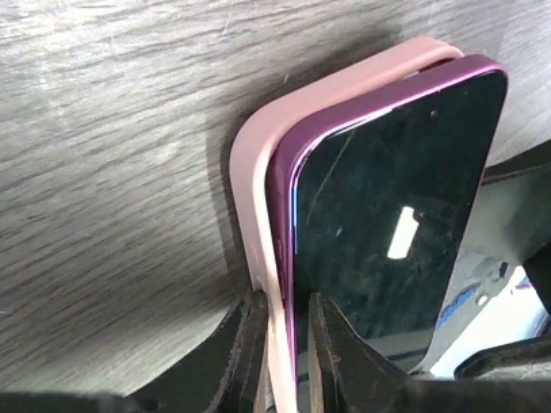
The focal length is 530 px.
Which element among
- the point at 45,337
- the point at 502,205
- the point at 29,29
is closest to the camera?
the point at 29,29

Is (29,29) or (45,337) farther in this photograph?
(45,337)

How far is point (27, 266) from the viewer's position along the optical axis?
3.80 inches

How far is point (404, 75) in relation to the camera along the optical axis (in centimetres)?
13.0

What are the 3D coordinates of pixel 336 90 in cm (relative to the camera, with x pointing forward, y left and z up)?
(12.1, -1.4, 2.6)

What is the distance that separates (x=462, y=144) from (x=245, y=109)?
0.198ft

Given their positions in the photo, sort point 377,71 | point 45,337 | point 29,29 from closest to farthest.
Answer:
point 29,29
point 45,337
point 377,71

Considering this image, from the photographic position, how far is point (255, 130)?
0.381ft

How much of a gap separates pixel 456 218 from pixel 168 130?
0.098 m

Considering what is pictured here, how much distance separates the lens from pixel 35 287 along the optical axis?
0.327ft

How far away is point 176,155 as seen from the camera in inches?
4.42

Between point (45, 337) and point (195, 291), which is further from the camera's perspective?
point (195, 291)

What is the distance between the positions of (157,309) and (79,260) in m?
0.028

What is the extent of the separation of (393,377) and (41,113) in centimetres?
7.1

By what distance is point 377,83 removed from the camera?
125 millimetres

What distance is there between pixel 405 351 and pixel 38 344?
13.5cm

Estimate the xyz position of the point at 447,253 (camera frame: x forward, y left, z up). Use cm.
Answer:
(17.3, -5.7, -1.6)

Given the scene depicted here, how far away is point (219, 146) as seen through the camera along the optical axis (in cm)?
12.1

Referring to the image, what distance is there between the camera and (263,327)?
11.5 centimetres

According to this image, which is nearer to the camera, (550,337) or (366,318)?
(550,337)

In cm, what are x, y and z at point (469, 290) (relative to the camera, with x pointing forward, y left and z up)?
(34.1, -12.7, -5.5)

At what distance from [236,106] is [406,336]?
0.115 meters

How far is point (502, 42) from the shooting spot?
217mm
